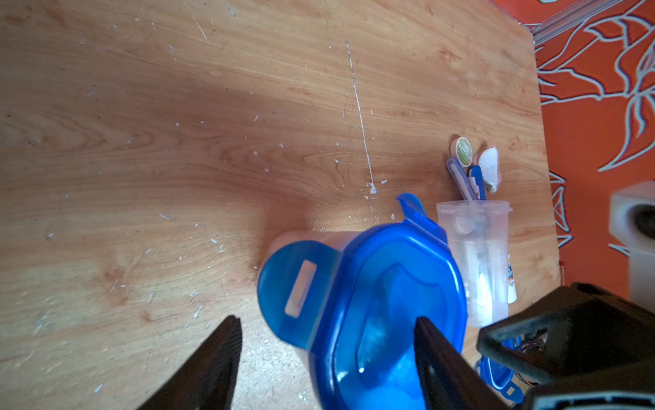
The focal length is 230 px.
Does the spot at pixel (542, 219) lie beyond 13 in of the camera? yes
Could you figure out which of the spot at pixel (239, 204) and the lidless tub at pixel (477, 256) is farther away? the lidless tub at pixel (477, 256)
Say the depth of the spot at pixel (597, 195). approx. 53.8 cm
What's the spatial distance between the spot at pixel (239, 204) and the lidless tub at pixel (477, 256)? approx. 28.1 cm
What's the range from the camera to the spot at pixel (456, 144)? approx. 36.0 cm
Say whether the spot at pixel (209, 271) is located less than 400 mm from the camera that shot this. yes
